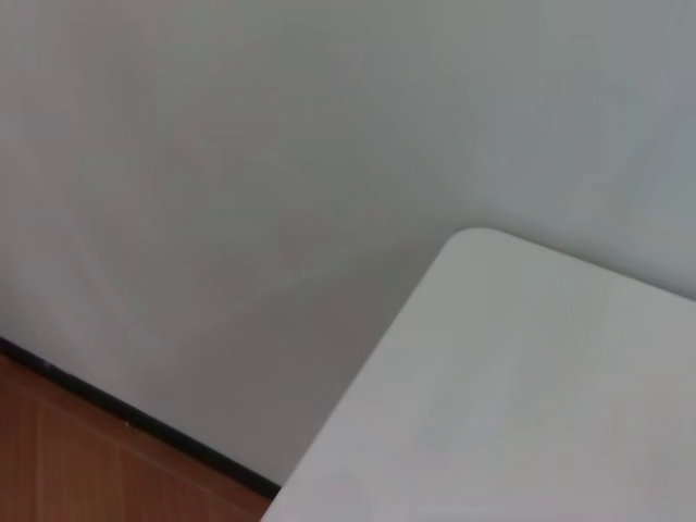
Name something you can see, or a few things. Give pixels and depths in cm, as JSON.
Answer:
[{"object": "grey wall", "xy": [272, 162], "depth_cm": 53.1}, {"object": "table", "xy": [521, 390], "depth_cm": 37.1}]

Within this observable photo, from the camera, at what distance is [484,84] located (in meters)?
0.398

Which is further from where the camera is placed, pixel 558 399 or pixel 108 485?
pixel 108 485

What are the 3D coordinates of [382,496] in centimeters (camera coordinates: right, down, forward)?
(2.1, 11.5, 33.0)

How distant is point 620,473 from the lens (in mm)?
337

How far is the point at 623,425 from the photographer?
1.166 feet

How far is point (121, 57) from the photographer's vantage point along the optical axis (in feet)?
1.728

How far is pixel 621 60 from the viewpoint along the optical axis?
351 millimetres

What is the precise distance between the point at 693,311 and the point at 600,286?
55 millimetres

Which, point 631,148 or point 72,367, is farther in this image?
point 72,367

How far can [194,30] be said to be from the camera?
472 mm

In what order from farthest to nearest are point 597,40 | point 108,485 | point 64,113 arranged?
point 108,485, point 64,113, point 597,40

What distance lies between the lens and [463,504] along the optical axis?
32.7 centimetres

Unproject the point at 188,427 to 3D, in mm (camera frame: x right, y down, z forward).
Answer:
(-251, 271, 1099)

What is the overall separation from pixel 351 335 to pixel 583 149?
32.5 cm

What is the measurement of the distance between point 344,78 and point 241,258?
0.851 ft

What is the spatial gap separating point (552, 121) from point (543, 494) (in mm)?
210

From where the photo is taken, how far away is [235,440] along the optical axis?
40.68 inches
